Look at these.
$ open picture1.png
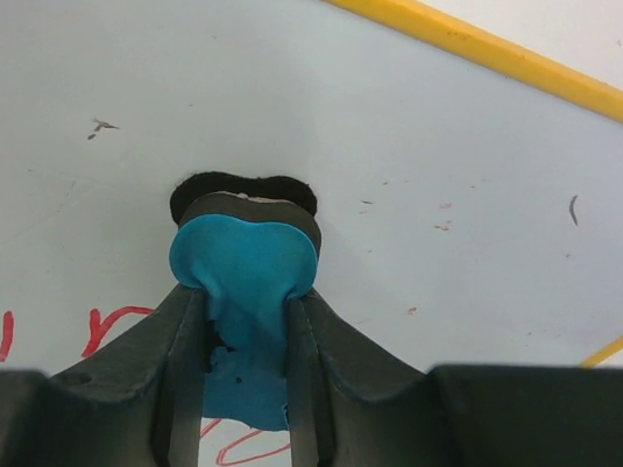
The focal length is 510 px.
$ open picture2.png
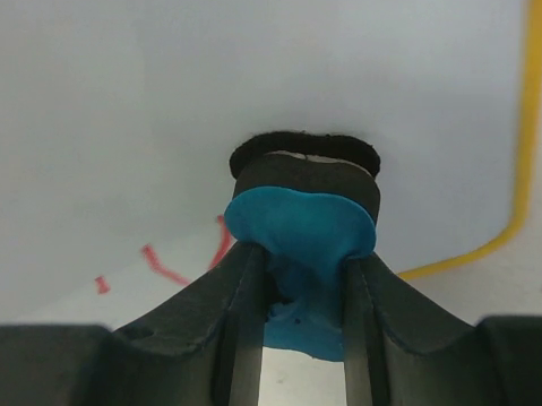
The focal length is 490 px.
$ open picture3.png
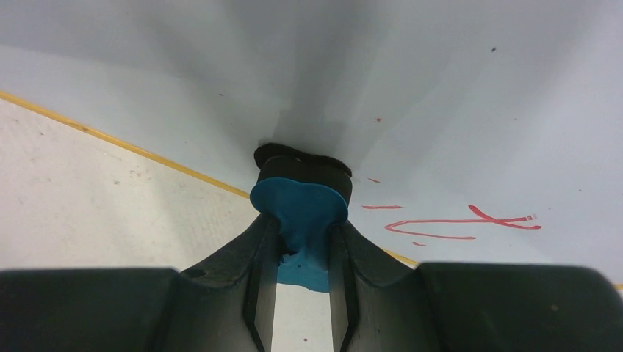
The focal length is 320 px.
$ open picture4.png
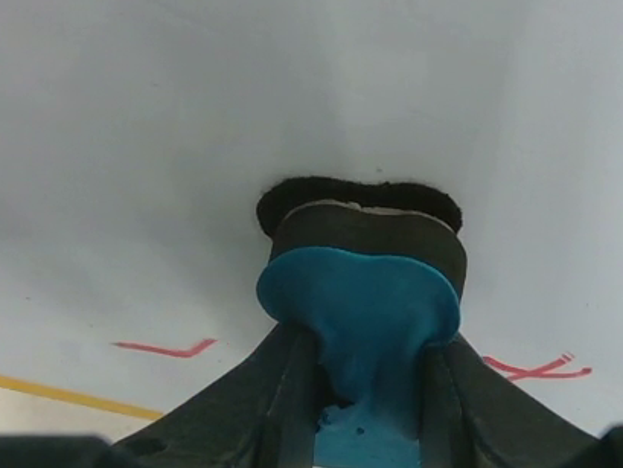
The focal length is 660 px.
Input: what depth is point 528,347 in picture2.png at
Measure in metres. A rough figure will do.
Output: Its depth is about 0.03 metres.
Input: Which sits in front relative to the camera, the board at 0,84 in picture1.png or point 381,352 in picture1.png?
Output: Point 381,352 in picture1.png is closest.
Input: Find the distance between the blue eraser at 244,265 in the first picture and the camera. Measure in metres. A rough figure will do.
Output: Around 0.12 metres.
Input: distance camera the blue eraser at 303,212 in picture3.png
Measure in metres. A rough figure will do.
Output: 0.11 metres from the camera.
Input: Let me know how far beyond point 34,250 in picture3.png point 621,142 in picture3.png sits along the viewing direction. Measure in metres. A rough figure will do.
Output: 0.04 metres behind.
